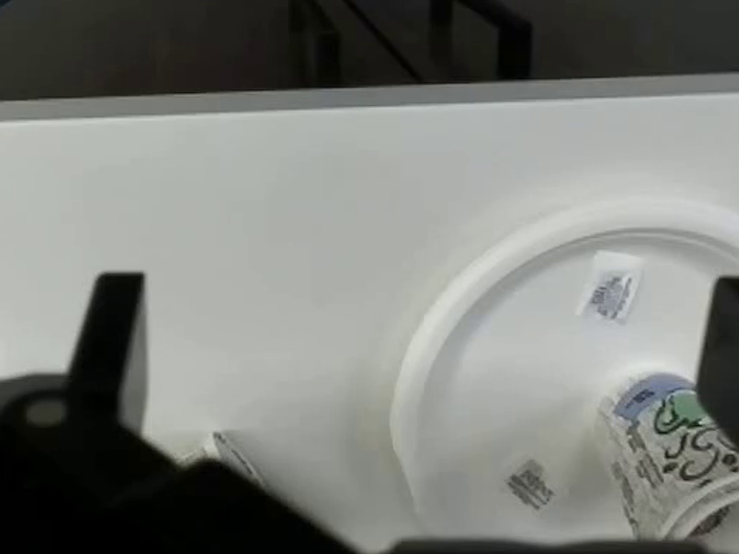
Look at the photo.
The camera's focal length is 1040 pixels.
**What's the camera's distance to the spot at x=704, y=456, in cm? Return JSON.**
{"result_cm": 49.2}

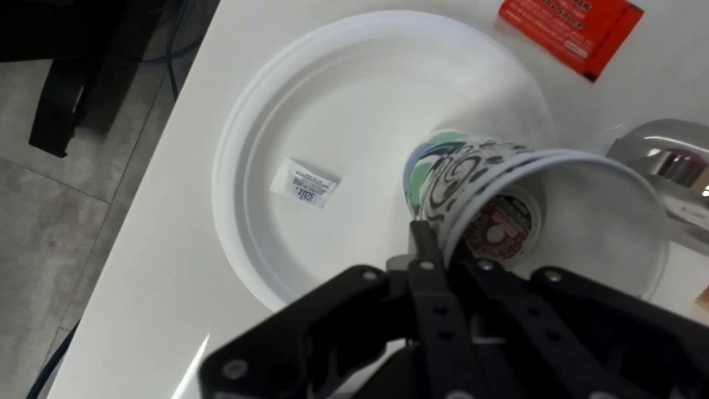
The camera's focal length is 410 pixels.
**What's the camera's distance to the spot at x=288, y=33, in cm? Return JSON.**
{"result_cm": 24.3}

